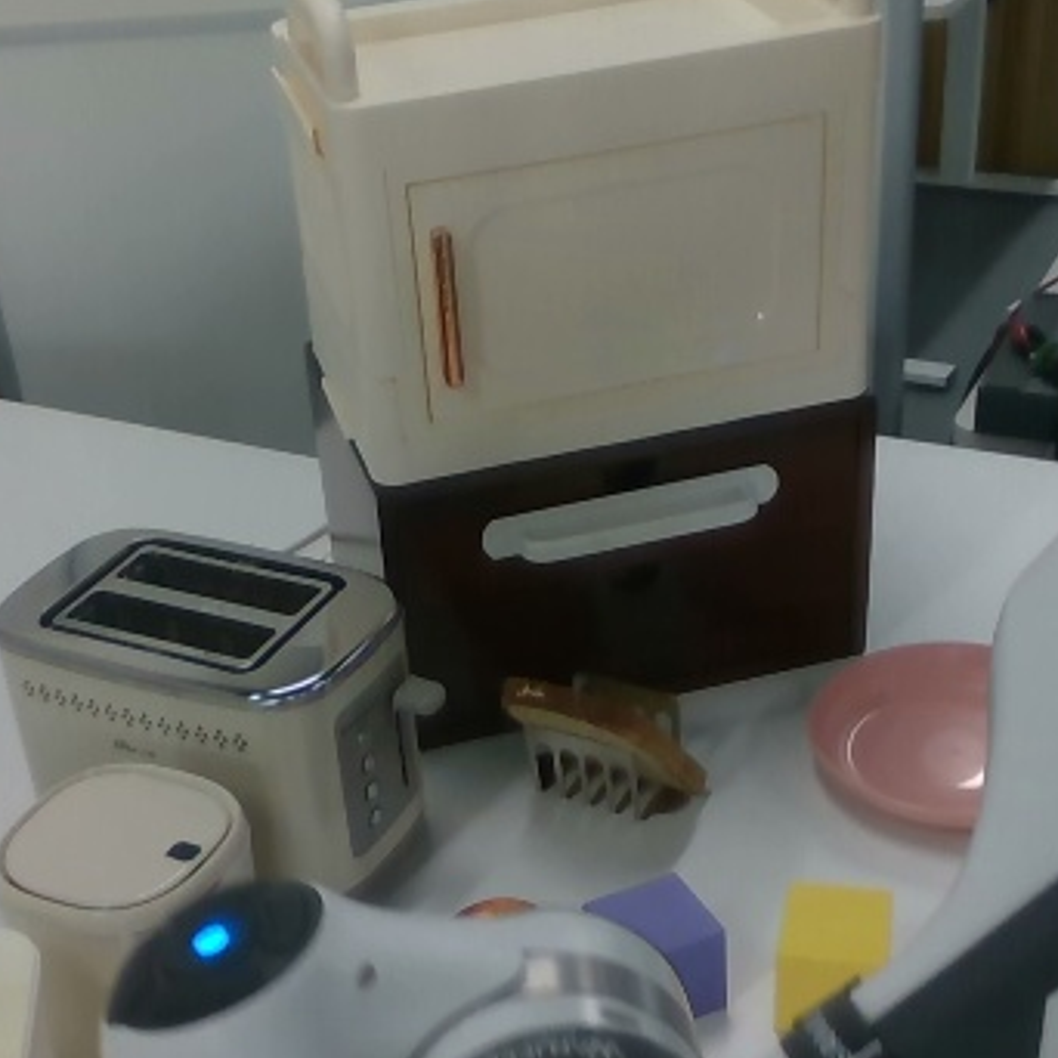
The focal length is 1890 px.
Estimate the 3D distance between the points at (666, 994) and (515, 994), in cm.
5.0
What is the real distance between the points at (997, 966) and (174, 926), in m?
0.24
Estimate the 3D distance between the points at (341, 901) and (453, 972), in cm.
3.9
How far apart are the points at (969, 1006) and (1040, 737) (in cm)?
7.3
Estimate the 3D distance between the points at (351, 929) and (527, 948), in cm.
5.5
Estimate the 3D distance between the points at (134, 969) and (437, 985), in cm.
8.9
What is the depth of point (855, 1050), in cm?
45.4
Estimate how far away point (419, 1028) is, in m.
0.55
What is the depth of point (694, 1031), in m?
0.56
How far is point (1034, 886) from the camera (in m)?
0.45
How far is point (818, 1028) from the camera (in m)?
0.47
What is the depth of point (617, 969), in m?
0.56
